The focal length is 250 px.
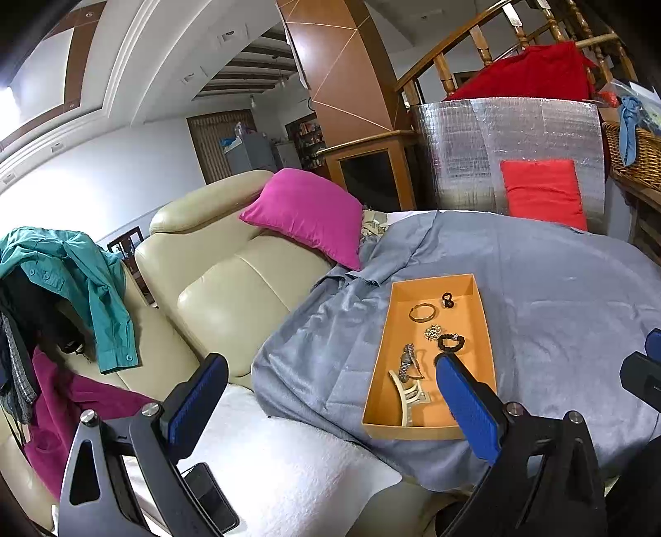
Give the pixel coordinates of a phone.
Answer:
(211, 500)

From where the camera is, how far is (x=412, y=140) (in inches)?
42.34

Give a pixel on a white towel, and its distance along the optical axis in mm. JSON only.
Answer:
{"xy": [289, 467], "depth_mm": 334}

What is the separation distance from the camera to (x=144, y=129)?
8.881ft

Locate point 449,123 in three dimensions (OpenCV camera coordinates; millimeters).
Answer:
(578, -760, 936)

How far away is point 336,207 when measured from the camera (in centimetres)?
82.2

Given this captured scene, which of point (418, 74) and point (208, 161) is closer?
point (418, 74)

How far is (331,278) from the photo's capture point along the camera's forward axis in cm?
76.7

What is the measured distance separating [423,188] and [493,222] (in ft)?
1.793

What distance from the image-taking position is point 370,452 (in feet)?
1.241

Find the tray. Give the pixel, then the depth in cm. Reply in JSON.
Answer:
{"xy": [397, 331], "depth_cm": 52.9}

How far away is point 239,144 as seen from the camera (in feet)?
12.459

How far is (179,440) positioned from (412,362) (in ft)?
1.437

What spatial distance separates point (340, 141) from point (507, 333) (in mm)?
1104

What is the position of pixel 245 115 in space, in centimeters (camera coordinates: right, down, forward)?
(-175.5, -351.0, 424.9)

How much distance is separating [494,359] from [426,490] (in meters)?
0.296

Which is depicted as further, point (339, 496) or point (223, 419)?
point (223, 419)

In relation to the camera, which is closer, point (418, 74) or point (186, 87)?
point (418, 74)

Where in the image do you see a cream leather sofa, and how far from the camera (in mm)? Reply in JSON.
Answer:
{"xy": [231, 298], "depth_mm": 630}

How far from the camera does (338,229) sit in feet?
2.552

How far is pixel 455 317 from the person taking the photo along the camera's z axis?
49.6cm

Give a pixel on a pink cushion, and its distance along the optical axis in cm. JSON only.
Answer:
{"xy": [306, 215], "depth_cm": 72.2}
